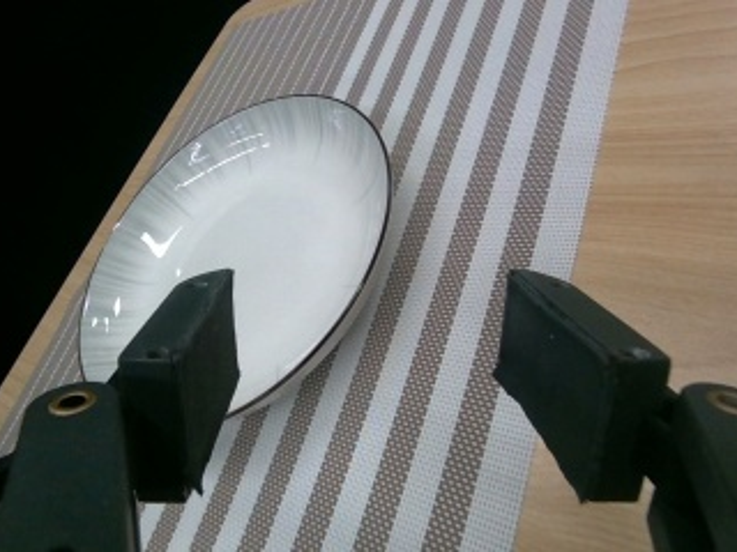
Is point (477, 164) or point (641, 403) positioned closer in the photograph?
point (641, 403)

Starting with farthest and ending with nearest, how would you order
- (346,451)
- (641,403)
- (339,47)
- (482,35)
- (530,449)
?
(339,47), (482,35), (346,451), (530,449), (641,403)

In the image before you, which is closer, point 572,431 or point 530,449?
point 572,431

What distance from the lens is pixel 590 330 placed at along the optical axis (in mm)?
78

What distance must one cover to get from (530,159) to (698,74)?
0.066 m

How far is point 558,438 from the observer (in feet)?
0.277

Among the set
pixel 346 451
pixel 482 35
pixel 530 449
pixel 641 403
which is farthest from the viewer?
pixel 482 35

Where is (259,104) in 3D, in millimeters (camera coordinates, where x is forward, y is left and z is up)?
(272, 61, 95)

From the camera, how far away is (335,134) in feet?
0.822

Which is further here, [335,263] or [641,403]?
[335,263]

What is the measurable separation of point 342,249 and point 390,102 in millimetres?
94

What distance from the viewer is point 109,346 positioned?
244mm

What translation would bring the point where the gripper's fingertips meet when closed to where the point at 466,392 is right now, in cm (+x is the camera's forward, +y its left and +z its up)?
(6.4, -3.4, -3.4)

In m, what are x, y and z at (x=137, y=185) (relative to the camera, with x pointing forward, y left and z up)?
(0.360, 0.173, 0.068)

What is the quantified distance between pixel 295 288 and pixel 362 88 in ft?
0.426

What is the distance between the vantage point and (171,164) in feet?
0.937

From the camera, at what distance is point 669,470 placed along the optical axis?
0.070 metres

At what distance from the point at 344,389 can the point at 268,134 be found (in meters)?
0.154

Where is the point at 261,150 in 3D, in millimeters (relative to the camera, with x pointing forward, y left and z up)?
(279, 61, 71)

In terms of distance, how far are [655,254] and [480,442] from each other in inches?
3.35

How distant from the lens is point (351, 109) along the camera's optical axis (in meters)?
0.234

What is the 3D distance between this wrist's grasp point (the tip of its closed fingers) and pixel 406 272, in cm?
10.1

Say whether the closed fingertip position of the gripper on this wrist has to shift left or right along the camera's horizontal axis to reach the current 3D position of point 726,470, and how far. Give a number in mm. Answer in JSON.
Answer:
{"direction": "right", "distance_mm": 39}

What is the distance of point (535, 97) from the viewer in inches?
9.00

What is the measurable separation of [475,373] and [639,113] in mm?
120

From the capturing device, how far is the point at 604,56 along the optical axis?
22.3 centimetres

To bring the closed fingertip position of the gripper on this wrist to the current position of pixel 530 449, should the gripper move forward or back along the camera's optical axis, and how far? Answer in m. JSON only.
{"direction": "forward", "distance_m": 0.047}
